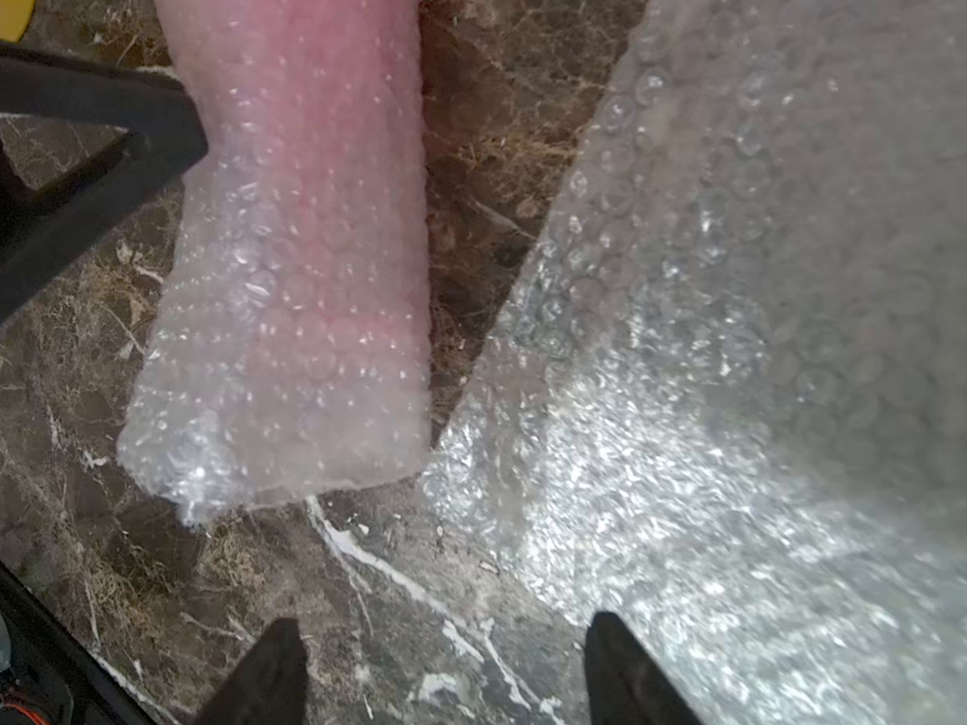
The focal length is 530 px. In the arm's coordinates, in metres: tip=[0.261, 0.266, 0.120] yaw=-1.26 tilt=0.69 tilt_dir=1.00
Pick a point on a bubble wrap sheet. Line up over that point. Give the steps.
Bubble wrap sheet: pixel (827, 429)
Going straight down, the gripper lands at: (584, 512)
Offset right in the picture ~ 0.070 m
Offset up in the picture ~ 0.031 m
Picture right, in the arm's axes = (cos(yaw), sin(yaw)) = (cos(-1.26), sin(-1.26)) = (0.306, -0.952)
Picture up, in the arm's axes = (-sin(yaw), cos(yaw)) = (0.952, 0.306)
Move = offset right * picture right + offset up * picture up = 0.070 * (0.306, -0.952) + 0.031 * (0.952, 0.306) = (0.051, -0.057) m
Target = tip + move = (0.261, 0.266) + (0.051, -0.057) = (0.312, 0.209) m
Distance to move = sqrt(0.051**2 + (-0.057)**2) = 0.076 m
Already lined up (within 0.02 m)? 0.076 >= 0.02, so no
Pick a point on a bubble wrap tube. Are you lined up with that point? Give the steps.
Bubble wrap tube: pixel (281, 386)
Going straight down, the gripper lands at: (584, 512)
Offset right in the picture ~ -0.073 m
Offset up in the picture ~ 0.041 m
Picture right, in the arm's axes = (cos(yaw), sin(yaw)) = (cos(-1.26), sin(-1.26)) = (0.306, -0.952)
Picture up, in the arm's axes = (-sin(yaw), cos(yaw)) = (0.952, 0.306)
Move = offset right * picture right + offset up * picture up = -0.073 * (0.306, -0.952) + 0.041 * (0.952, 0.306) = (0.017, 0.082) m
Target = tip + move = (0.261, 0.266) + (0.017, 0.082) = (0.278, 0.348) m
Distance to move = sqrt(0.017**2 + 0.082**2) = 0.084 m
Lined up (within 0.02 m)? 0.084 >= 0.02, so no
